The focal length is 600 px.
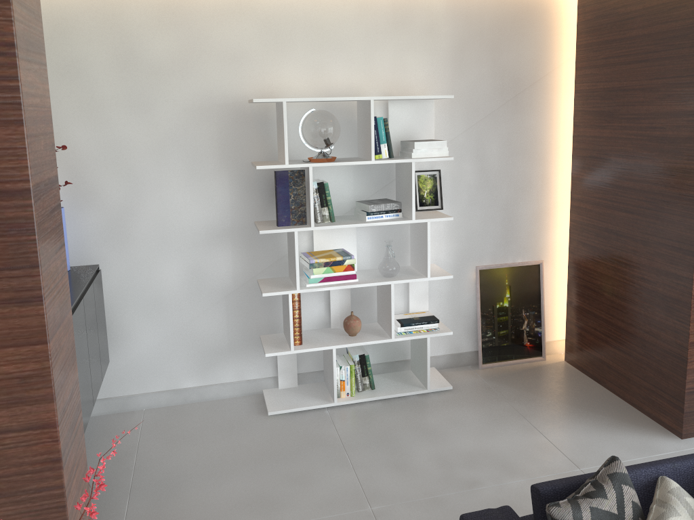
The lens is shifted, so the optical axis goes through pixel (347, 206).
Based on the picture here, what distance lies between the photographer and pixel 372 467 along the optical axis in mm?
2958

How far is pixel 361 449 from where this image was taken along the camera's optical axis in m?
3.11

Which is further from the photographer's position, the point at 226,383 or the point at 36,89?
the point at 226,383

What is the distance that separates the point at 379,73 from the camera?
3642 mm

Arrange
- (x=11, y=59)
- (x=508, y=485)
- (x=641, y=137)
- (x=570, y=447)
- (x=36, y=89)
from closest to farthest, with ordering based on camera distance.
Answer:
(x=11, y=59)
(x=36, y=89)
(x=508, y=485)
(x=570, y=447)
(x=641, y=137)

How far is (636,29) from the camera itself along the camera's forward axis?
3278 mm

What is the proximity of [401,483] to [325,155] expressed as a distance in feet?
5.71

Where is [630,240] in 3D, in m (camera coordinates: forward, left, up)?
(3.42, -1.62, -0.20)

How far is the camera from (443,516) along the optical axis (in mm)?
2592

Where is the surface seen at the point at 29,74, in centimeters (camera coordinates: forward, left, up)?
(57, 30, 13)

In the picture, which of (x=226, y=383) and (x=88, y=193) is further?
(x=226, y=383)

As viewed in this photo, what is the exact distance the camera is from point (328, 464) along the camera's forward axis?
9.83 ft

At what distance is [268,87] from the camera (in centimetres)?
350

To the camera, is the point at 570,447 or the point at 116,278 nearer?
the point at 570,447

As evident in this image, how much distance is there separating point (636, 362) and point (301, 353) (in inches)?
78.0

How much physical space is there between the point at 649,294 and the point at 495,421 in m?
1.11

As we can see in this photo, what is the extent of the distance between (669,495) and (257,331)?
2.45 meters

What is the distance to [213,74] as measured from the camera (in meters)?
3.41

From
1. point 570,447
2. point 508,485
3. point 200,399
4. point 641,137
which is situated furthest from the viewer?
point 200,399

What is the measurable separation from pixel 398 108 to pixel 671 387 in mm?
2162

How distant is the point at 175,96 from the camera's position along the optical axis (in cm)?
338

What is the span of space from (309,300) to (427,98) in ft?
4.71

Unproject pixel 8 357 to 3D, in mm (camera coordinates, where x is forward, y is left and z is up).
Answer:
(570, 322, -144)
